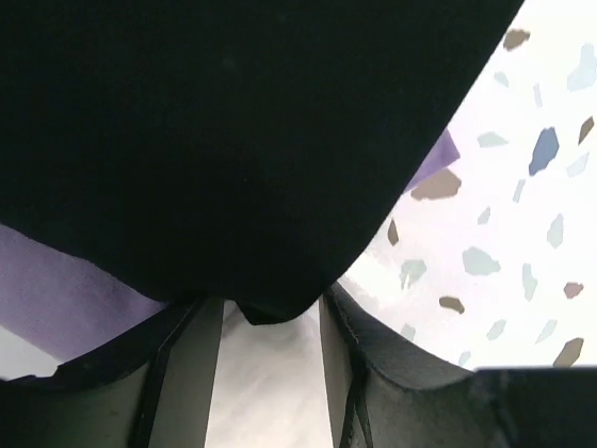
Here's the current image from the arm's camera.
Query: Is the camera more than 30 centimetres away from the spot at pixel (422, 96)? Write 1 for yes and 0 for no.
Result: 0
Query: Can you measure the spot at pixel (231, 229) to the spot at pixel (564, 348)? No need to be exact. Spell it out.
Result: Eighteen centimetres
Query: Is the spot at pixel (564, 196) out past 8 centimetres from the camera? Write 1 for yes and 0 for no.
Result: 1
